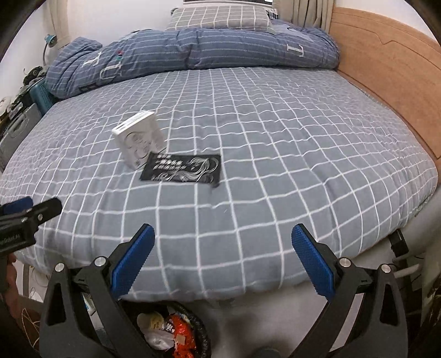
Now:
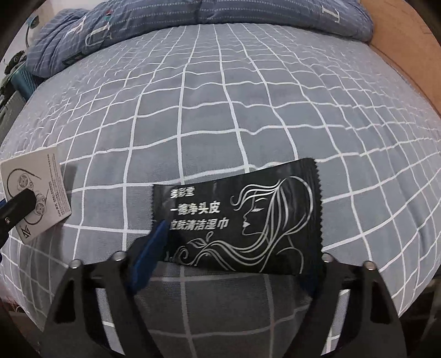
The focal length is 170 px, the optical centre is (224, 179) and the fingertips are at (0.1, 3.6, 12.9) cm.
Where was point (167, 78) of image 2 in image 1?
[163, 113]
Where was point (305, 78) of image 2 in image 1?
[244, 109]
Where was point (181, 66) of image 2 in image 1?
[172, 106]
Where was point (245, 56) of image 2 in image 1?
[212, 98]
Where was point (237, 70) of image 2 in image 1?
[202, 108]
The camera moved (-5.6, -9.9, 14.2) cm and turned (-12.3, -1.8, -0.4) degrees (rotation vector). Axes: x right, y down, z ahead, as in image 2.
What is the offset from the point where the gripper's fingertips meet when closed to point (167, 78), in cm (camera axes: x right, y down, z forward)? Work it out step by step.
In image 1: (163, 113)
Lens distortion: too large to triangulate
Depth ≈ 18.5 cm
Right of the camera ≈ -7.4 cm
Down from the camera ≈ -13.3 cm
From the fingertips = (right, down, depth) - fingertips = (-7.4, -13.3, 18.5) - (0.1, 3.6, 12.9) = (-7.5, -16.9, 5.6) cm
If I closed now, would that point be between the fingertips? no
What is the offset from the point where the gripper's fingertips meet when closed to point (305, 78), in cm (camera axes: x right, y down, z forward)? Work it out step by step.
In image 1: (244, 109)
Lens distortion: too large to triangulate
Depth ≈ 19.0 cm
Right of the camera ≈ 11.5 cm
Down from the camera ≈ -14.4 cm
From the fingertips = (right, down, depth) - fingertips = (11.5, -14.4, 19.0) - (0.1, 3.6, 12.9) = (11.4, -18.0, 6.1) cm
If I closed now, would that point be between the fingertips? no
